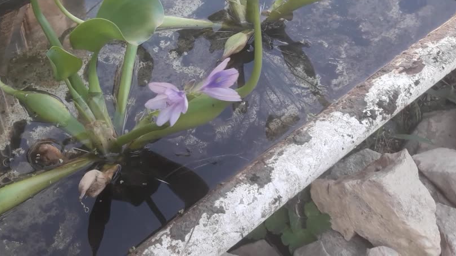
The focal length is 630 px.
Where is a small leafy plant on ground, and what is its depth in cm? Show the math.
Pixel: (294, 225)
Edges: (248, 235), (330, 219)
Span in the image = sqrt((330 - 248)^2 + (235 - 219)^2) = 84 px
True span ≈ 11.2 cm
Distance from the camera = focal length * true span / span in the image = 630 * 11.2 / 84 = 84.0 cm
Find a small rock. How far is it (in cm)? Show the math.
Pixel: (334, 246)
Edges: (294, 251), (370, 243)
Span in the image = sqrt((370 - 294)^2 + (251 - 243)^2) = 76 px
True span ≈ 10.0 cm
Distance from the camera = focal length * true span / span in the image = 630 * 10.0 / 76 = 82.9 cm
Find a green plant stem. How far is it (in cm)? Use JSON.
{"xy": [53, 35], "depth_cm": 75.7}
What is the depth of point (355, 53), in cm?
87.7
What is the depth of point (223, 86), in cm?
63.5
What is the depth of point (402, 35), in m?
0.900
